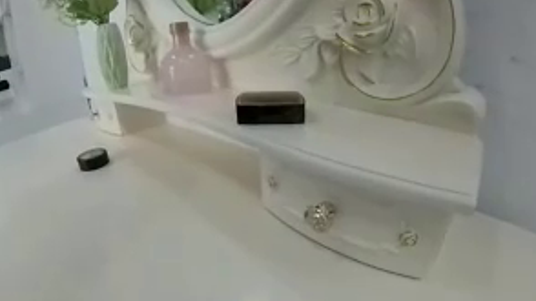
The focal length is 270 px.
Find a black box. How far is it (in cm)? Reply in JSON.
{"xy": [272, 106], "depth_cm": 24.8}
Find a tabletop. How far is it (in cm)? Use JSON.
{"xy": [124, 250], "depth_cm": 24.0}
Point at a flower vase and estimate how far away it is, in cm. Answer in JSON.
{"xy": [92, 6], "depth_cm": 40.7}
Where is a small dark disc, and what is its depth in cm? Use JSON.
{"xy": [92, 157], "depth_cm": 38.5}
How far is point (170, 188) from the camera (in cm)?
33.8
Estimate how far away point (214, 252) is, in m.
0.241
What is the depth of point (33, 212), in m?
0.289
